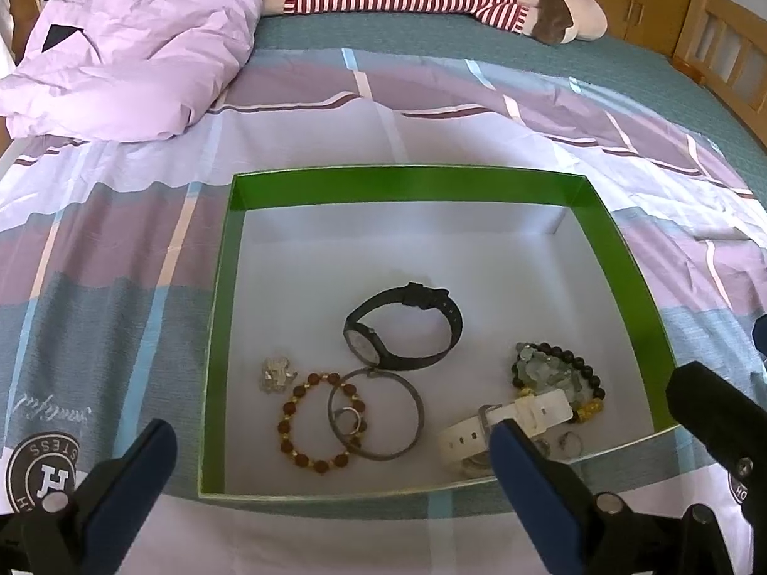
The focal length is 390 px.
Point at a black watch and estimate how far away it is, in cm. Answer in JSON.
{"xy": [364, 342], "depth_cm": 24.1}
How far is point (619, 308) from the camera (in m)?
0.223
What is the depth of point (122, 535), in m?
0.068
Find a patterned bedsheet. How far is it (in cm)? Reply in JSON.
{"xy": [71, 319], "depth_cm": 27.0}
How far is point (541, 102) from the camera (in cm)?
43.7
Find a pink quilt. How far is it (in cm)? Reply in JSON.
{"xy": [166, 33], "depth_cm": 37.9}
